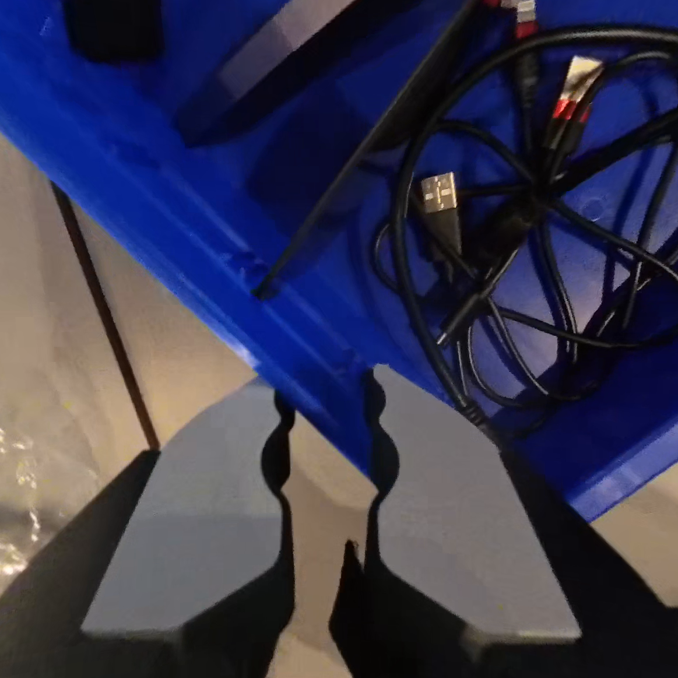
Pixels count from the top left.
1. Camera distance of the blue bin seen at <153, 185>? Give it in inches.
5.6in
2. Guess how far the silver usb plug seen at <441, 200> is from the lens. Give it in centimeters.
18.5cm
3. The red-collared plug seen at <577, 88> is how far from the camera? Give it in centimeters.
17.5cm
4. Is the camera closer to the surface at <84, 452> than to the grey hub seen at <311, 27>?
No
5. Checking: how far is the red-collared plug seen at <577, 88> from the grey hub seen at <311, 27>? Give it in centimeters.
9.1cm
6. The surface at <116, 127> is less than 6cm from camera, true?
No
